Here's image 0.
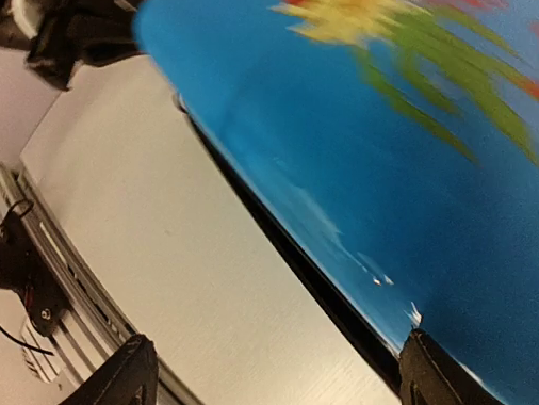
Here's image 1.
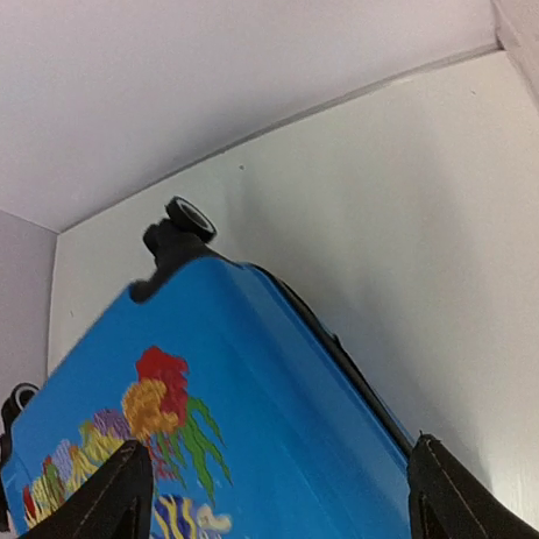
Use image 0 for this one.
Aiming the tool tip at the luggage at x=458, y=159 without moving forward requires 6.2 cm to the right and 4.1 cm up.
